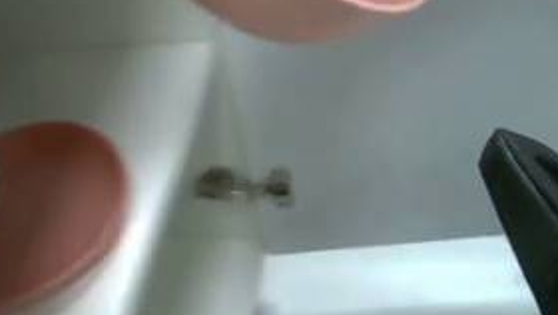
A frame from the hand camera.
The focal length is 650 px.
Prompt: What's the range from the camera to the red plate at (40,208) (millimeters)? Reply in plain English.
Response: The scene depth at the red plate at (40,208) is 422 mm.

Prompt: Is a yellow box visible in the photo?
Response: No, it is not.

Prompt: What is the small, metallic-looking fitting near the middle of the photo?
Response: It is a hinge.

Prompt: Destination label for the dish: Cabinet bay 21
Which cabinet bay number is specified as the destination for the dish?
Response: The specified destination is cabinet bay 21.

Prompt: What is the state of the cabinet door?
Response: The cabinet door is open.

